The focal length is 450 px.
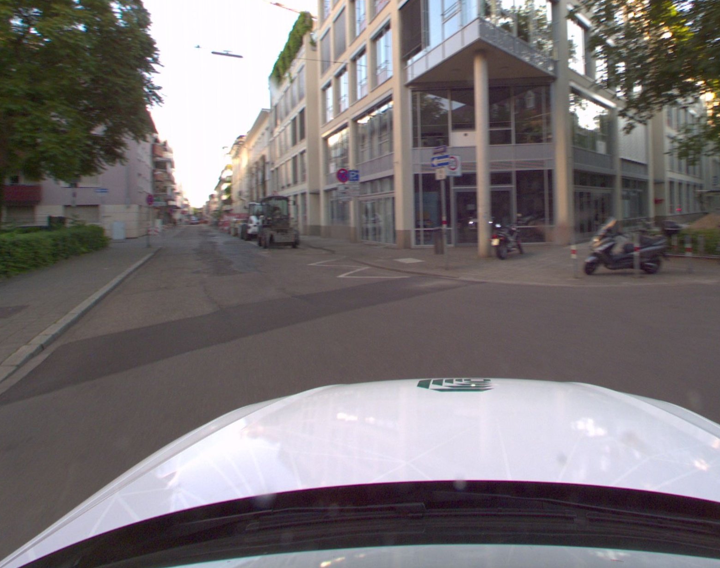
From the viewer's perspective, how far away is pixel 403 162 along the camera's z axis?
57.7 ft

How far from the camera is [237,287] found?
10969 millimetres

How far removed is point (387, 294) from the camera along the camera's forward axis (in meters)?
8.73

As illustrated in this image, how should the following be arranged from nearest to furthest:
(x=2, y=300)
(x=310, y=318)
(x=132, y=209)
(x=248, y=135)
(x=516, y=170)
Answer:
(x=310, y=318)
(x=2, y=300)
(x=516, y=170)
(x=132, y=209)
(x=248, y=135)

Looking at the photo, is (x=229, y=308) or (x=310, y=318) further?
(x=229, y=308)

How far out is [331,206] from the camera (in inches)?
1133

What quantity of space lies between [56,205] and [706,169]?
55.7m

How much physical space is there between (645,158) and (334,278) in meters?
22.3

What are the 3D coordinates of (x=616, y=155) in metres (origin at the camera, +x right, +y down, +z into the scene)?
(12.79, -6.17, 19.87)

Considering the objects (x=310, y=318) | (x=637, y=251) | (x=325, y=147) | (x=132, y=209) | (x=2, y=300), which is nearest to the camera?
(x=310, y=318)

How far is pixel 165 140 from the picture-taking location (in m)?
56.9

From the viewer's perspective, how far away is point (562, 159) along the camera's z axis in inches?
625

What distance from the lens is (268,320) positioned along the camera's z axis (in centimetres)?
729

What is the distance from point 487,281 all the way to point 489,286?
71cm

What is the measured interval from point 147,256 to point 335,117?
1199cm

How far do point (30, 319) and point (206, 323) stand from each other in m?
3.26

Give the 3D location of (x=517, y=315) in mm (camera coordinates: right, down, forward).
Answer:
(2370, 480, 6545)

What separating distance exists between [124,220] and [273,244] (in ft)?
74.0

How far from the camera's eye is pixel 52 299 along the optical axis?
424 inches

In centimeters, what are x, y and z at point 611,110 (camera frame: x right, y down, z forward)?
(1255, -847, 1959)

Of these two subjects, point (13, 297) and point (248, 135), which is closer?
point (13, 297)

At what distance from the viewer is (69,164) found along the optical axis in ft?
60.9

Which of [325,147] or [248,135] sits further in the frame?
[248,135]
